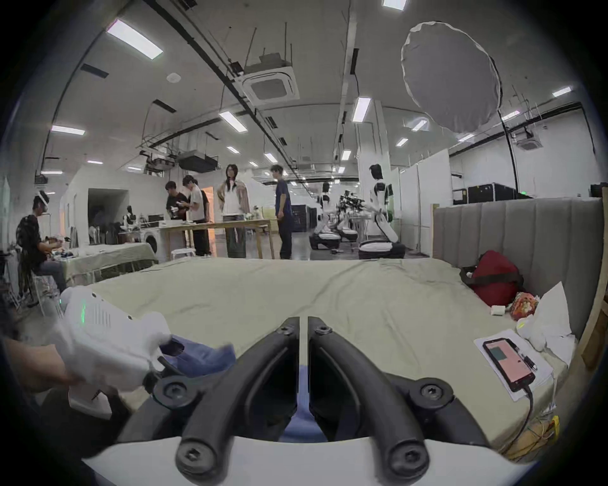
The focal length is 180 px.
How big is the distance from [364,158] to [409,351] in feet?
20.972

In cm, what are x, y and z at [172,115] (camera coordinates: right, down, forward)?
(-477.5, -467.8, 424.5)

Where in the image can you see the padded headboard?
[513,230]

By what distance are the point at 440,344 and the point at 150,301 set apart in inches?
36.32

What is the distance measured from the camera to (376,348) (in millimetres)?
321

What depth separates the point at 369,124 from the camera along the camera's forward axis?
5.227 m

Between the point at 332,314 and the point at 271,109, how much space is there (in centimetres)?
745.7

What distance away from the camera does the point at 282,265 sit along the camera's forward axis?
3.588 ft

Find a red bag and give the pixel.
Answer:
(493, 279)

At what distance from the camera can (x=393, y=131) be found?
6.511m

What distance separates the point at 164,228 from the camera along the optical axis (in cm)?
217.2

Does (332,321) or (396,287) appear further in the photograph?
(396,287)

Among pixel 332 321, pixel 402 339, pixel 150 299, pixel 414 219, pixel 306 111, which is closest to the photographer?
pixel 402 339

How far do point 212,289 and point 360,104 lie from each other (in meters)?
4.615

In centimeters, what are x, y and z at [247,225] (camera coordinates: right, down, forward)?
(-67.0, -21.4, 206.3)

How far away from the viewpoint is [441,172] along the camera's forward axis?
2082 millimetres

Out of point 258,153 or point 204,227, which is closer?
point 204,227

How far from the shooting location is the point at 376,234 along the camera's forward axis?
15.446 feet

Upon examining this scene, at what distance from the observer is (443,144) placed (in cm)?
623.7
